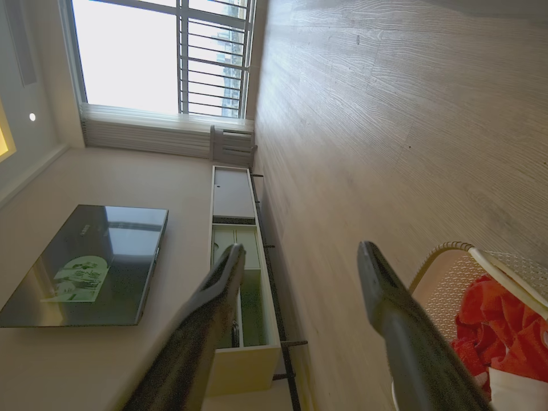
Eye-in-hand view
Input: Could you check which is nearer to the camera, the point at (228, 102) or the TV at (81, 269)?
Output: The TV at (81, 269).
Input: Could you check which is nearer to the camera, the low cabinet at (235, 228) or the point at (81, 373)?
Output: The point at (81, 373).
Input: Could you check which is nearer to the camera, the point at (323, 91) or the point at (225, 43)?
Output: The point at (323, 91).
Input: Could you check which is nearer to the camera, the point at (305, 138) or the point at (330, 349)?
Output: The point at (330, 349).
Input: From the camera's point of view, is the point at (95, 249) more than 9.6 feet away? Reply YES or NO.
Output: NO.
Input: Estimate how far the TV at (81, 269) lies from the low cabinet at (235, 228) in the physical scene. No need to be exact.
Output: Around 4 feet.
